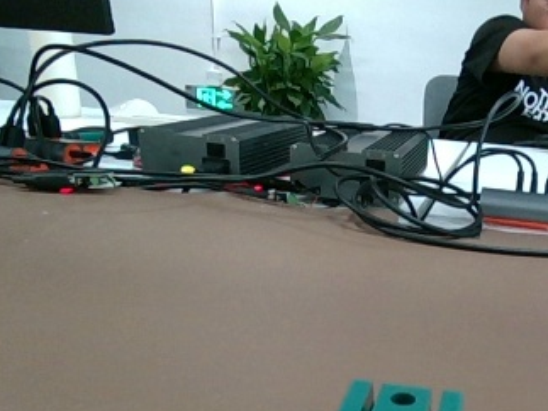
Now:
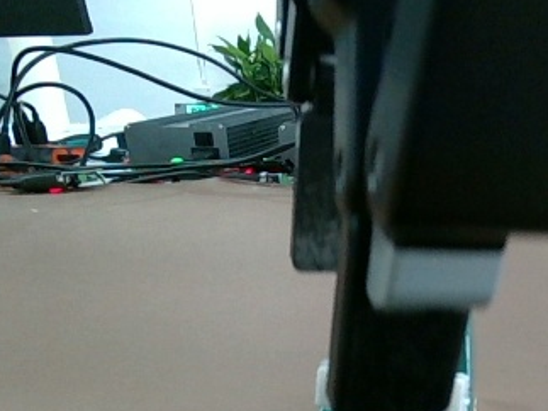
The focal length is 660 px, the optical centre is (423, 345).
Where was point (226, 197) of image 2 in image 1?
[234, 214]
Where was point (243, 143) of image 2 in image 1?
[254, 156]
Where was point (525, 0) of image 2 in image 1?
moved
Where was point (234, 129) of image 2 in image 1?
[247, 143]
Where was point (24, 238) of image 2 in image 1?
[35, 246]
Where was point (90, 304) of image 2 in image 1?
[98, 330]
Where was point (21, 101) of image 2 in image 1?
[38, 95]
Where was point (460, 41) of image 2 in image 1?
moved
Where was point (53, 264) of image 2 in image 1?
[63, 279]
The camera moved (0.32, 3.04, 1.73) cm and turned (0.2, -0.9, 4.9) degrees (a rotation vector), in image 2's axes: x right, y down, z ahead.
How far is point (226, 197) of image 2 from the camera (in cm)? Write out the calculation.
Same point in image 1: (234, 214)
Lens distortion: small
Corrected for the turn = (234, 214) rotated by (-0.2, 0.9, -4.9) degrees = (235, 233)
Shift in y = 233 - 197 = 36 px
Pixels from centre = 233 - 345 = -112 px
Depth = (focal length · move down - pixels from centre · move ahead) / shift = (660 · 3.04 - (-112) · 1.73) / 36 = (2006.4 - (-193.76)) / 36 = 2200.16 / 36 = 61.1 cm
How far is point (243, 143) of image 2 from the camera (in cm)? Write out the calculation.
Same point in image 1: (254, 156)
Lens distortion: small
Corrected for the turn = (254, 156) rotated by (-0.2, 0.9, -4.9) degrees = (250, 174)
Shift in y = 174 - 143 = 31 px
Pixels from centre = 174 - 345 = -171 px
Depth = (focal length · move down - pixels from centre · move ahead) / shift = (660 · 3.04 - (-171) · 1.73) / 31 = (2006.4 - (-295.83)) / 31 = 2302.23 / 31 = 74.3 cm
